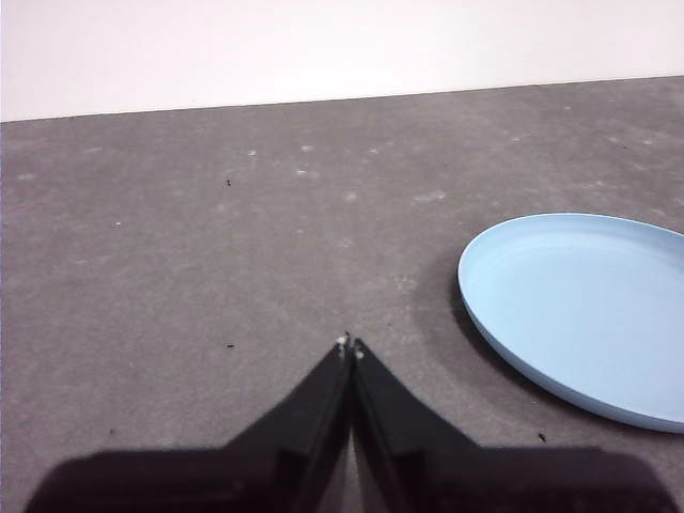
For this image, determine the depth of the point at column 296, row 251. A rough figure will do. around 16 inches
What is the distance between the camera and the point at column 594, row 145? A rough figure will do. around 23 inches
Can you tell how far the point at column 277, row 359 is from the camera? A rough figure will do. around 12 inches
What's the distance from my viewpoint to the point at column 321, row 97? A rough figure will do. around 30 inches
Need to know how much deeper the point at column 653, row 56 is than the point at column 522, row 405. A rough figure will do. around 23 inches
